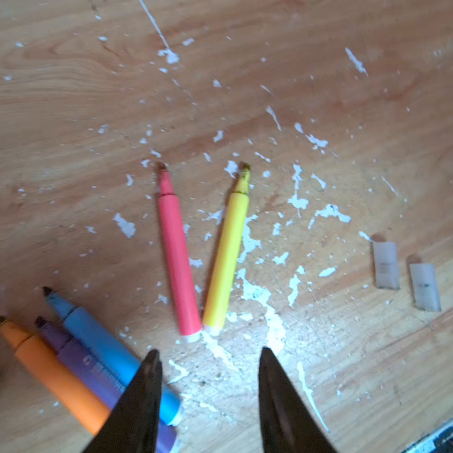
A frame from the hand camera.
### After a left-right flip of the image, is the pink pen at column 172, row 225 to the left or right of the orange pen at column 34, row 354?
left

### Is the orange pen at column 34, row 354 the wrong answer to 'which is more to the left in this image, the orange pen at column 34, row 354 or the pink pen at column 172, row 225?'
no

